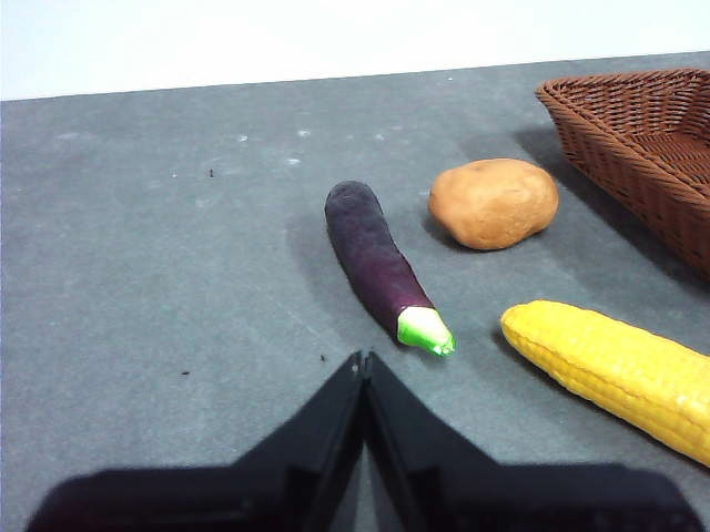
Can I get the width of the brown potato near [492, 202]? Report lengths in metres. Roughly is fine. 0.06m
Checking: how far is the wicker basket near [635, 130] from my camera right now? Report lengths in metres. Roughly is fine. 0.50m
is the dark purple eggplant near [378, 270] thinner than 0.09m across yes
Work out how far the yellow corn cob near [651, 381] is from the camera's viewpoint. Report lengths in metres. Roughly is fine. 0.21m
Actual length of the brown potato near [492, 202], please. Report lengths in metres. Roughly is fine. 0.09m
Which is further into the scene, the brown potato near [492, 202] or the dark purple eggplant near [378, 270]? the brown potato
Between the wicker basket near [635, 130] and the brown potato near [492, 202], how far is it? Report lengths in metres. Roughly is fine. 0.27m
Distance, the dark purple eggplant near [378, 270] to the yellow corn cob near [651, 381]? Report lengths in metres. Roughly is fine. 0.14m
